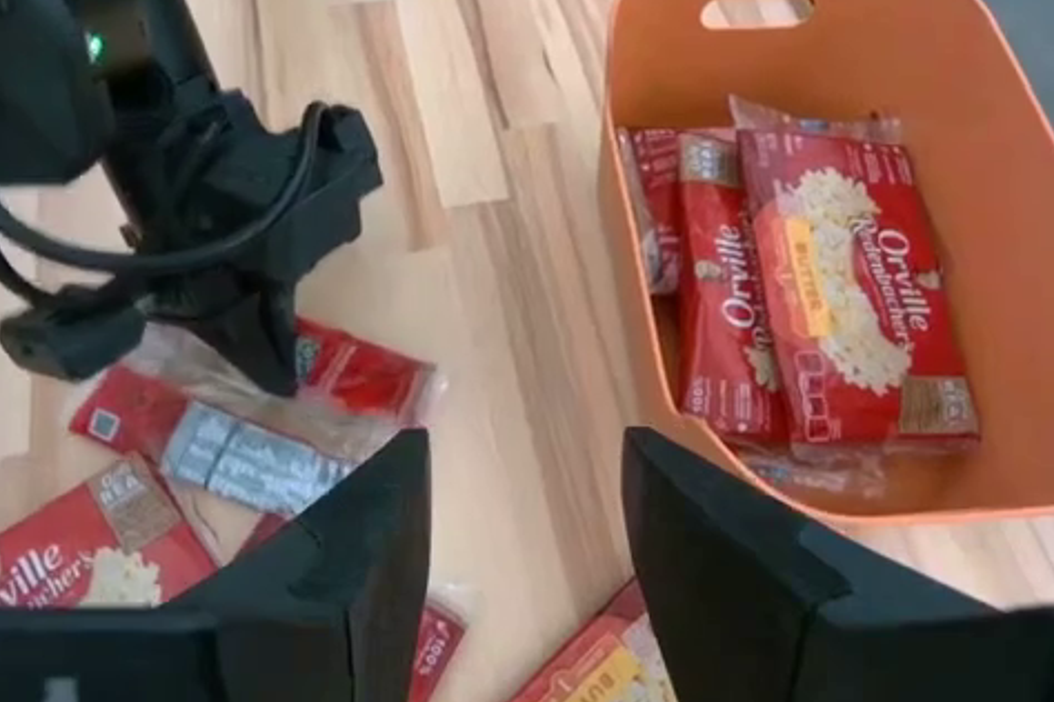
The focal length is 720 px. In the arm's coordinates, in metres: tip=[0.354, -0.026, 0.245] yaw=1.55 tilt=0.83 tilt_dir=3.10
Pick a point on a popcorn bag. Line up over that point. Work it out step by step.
Popcorn bag: pixel (859, 307)
Where the gripper would land: (475, 616)
Error right in the picture ≈ 0.182 m
Error up in the picture ≈ 0.134 m
Picture right, in the arm's axes = (cos(yaw), sin(yaw)) = (cos(1.55), sin(1.55)) = (0.021, 1.000)
Picture up, in the arm's axes = (-sin(yaw), cos(yaw)) = (-1.000, 0.021)
Move = error right × picture right + error up × picture up = 0.182 × (0.021, 1.000) + 0.134 × (-1.000, 0.021) = (-0.130, 0.185) m
Goal = tip + move = (0.354, -0.026) + (-0.130, 0.185) = (0.224, 0.159) m
Length of the move = √((-0.130)² + 0.185²) = 0.226 m
Lined up before moving (within 0.02 m)? 0.226 ≥ 0.02, so no
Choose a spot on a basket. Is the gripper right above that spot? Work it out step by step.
Basket: pixel (899, 49)
Where the gripper would land: (475, 616)
Error right in the picture ≈ 0.222 m
Error up in the picture ≈ 0.274 m
Picture right, in the arm's axes = (cos(yaw), sin(yaw)) = (cos(1.55), sin(1.55)) = (0.021, 1.000)
Picture up, in the arm's axes = (-sin(yaw), cos(yaw)) = (-1.000, 0.021)
Move = error right × picture right + error up × picture up = 0.222 × (0.021, 1.000) + 0.274 × (-1.000, 0.021) = (-0.269, 0.228) m
Goal = tip + move = (0.354, -0.026) + (-0.269, 0.228) = (0.085, 0.202) m
Length of the move = √((-0.269)² + 0.228²) = 0.353 m
Lined up (within 0.02 m)? 0.353 ≥ 0.02, so no
